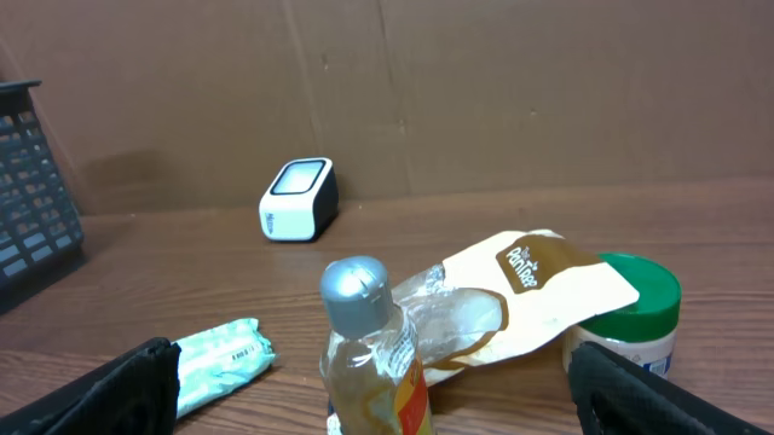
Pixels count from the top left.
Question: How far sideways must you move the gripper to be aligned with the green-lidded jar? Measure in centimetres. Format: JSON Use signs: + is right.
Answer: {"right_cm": 14.6}

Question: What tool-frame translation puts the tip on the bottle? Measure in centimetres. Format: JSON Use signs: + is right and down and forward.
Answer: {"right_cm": -0.7, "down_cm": 6.2, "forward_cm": 6.1}

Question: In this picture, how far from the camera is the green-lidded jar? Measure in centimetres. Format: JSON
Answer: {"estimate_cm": 22.8}

